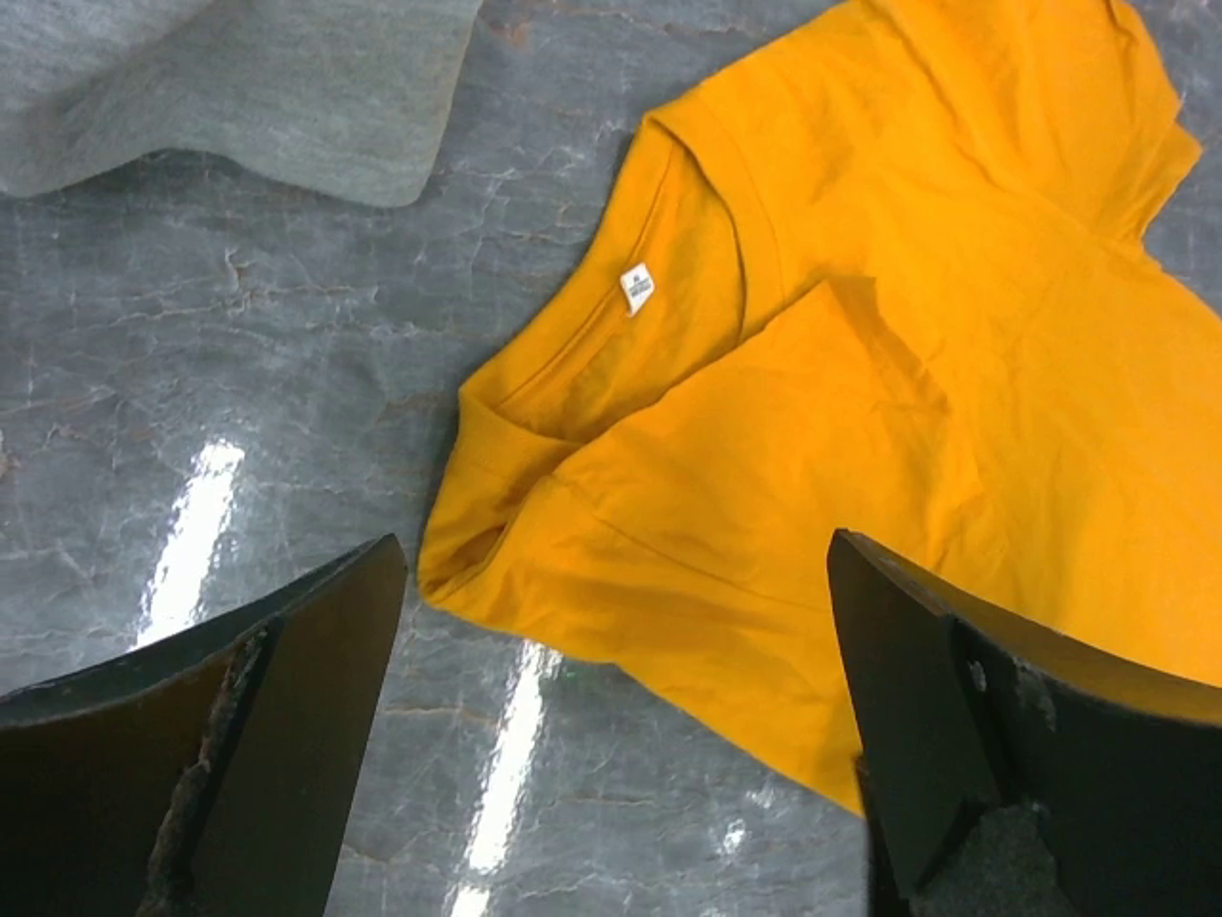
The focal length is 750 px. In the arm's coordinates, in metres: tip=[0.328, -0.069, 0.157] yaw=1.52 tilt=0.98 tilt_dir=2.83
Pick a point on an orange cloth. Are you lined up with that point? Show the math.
Orange cloth: at (909, 335)
Spot straight below the gripper: (488, 530)
Gap right in the image ≈ 0.199 m
Gap up in the image ≈ 0.088 m
Image right, in the arm's axes = (cos(yaw), sin(yaw)) = (cos(1.52), sin(1.52)) = (0.051, 0.999)
Image up, in the arm's axes = (-sin(yaw), cos(yaw)) = (-0.999, 0.051)
Move = gap right · image right + gap up · image up = 0.199 · (0.051, 0.999) + 0.088 · (-0.999, 0.051) = (-0.078, 0.203) m
New position = tip + move = (0.328, -0.069) + (-0.078, 0.203) = (0.250, 0.134) m
Length of the move = √((-0.078)² + 0.203²) = 0.217 m
Lined up (within 0.02 m)? 0.217 ≥ 0.02, so no
